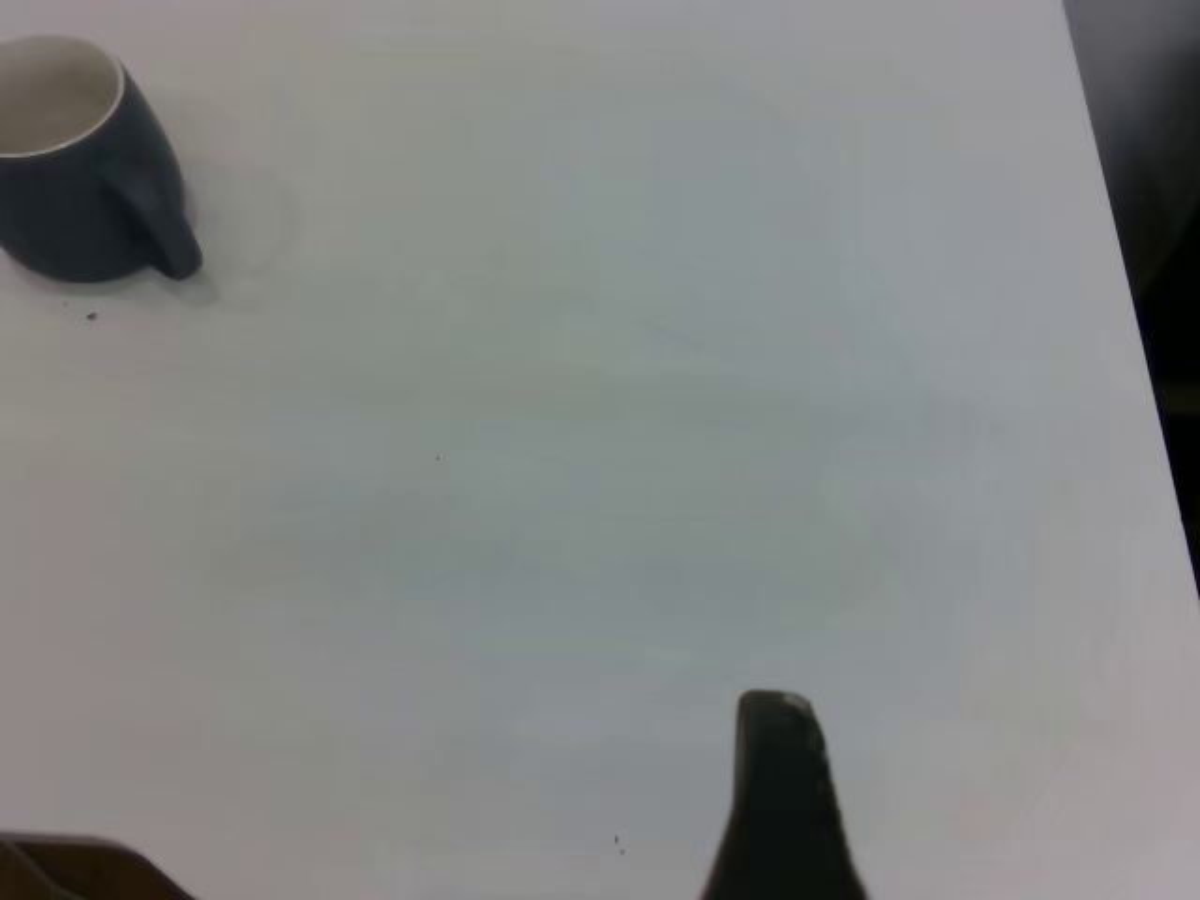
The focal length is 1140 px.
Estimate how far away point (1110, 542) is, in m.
0.512
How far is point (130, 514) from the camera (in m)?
0.507
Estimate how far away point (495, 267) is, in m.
0.576
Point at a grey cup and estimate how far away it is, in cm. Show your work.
Position in the image: (87, 158)
Edge pixels: (101, 49), (101, 282)
Size in the image = 282 - 49 = 233 px
Real size ≈ 11.0 cm
Depth = focal length × real size / size in the image = 1140 × 11.0 / 233 = 53.8 cm
